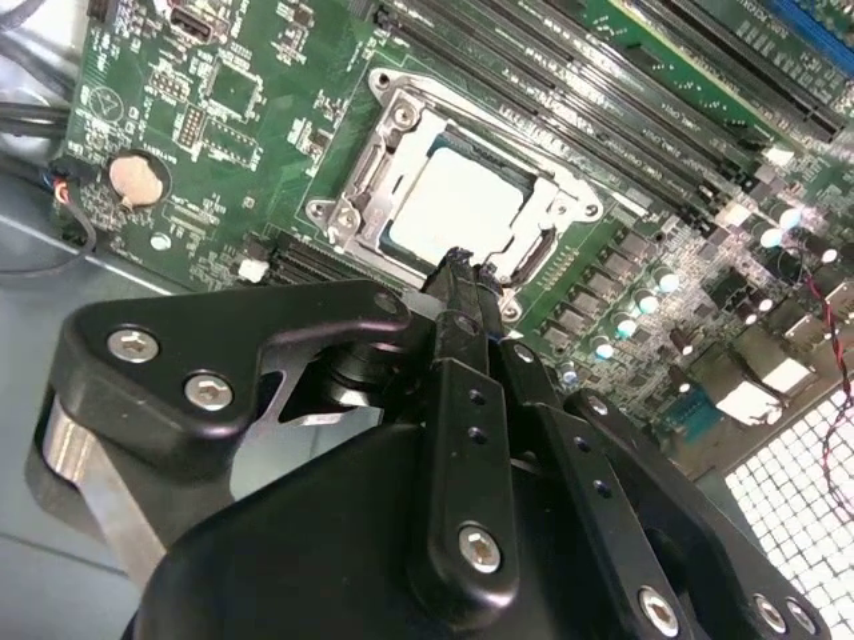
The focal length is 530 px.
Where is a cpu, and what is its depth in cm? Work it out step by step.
Pixel: (459, 200)
Edges: (430, 262), (484, 167)
Span in pixels = sqrt((484 - 430)^2 + (262 - 167)^2) = 109 px
Physical span: about 4.3 cm
Distance = focal length * physical span / span in pixels = 530 * 4.3 / 109 = 20.9 cm
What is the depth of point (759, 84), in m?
0.177
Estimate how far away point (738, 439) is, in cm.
23.7
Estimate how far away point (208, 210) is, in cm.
21.4
